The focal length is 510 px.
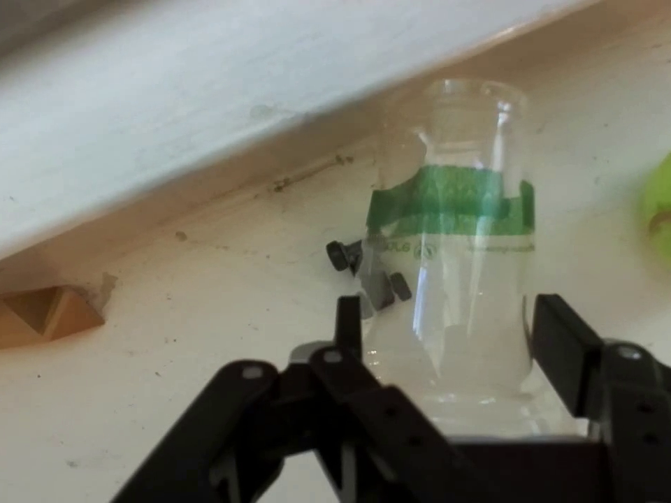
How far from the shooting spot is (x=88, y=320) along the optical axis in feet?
0.755

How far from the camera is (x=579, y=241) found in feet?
0.758

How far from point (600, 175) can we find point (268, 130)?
0.514ft

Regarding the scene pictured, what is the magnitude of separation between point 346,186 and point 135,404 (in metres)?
0.141

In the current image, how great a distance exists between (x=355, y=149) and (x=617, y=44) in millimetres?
124

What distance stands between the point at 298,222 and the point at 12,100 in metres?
0.113

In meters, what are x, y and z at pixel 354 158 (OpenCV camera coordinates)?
(0.009, -0.041, 0.228)

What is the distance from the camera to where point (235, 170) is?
229mm

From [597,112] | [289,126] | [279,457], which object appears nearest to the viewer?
[279,457]

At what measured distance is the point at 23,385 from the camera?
0.244 m

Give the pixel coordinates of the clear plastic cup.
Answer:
[459,265]

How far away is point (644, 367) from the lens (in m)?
0.114

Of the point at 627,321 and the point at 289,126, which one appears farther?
the point at 627,321

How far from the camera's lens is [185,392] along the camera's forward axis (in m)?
0.242

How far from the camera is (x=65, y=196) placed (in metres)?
0.160

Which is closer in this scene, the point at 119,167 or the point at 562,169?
the point at 119,167

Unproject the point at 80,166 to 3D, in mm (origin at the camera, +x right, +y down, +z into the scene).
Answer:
(-77, -26, 159)

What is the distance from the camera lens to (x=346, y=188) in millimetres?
229
